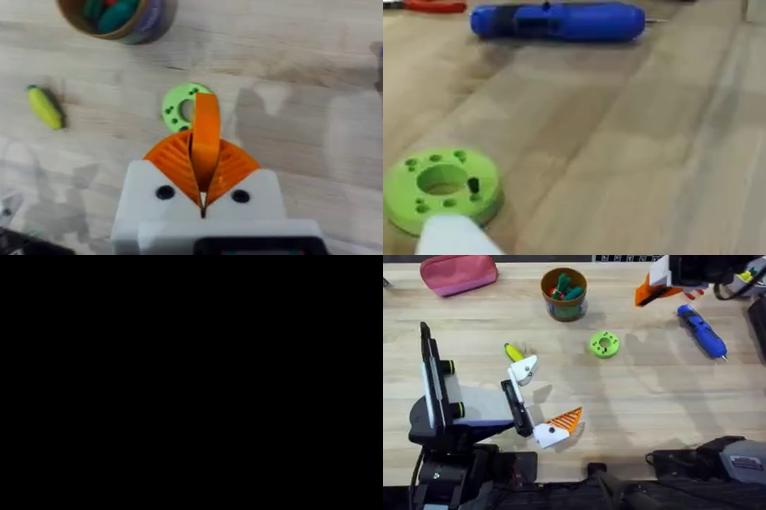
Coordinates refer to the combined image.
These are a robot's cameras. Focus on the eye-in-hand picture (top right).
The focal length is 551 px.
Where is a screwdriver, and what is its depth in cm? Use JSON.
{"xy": [559, 23], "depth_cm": 64.1}
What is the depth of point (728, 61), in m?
0.638
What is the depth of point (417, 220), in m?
0.385
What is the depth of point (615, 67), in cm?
61.7
